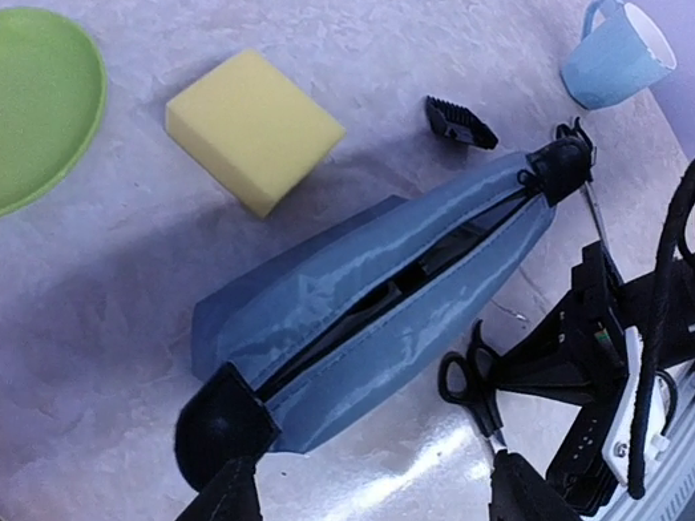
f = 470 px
Prompt: In which lateral direction, left or right, does the scissors sit relative to the gripper?
Response: Right.

Prompt: Which way is the yellow sponge from the hand, and how far along each of the hand's axes?
Response: Left: 7.1 cm / up: 4.1 cm / forward: 19.4 cm.

Prompt: what depth is the scissors at
Response: 29.4 cm.

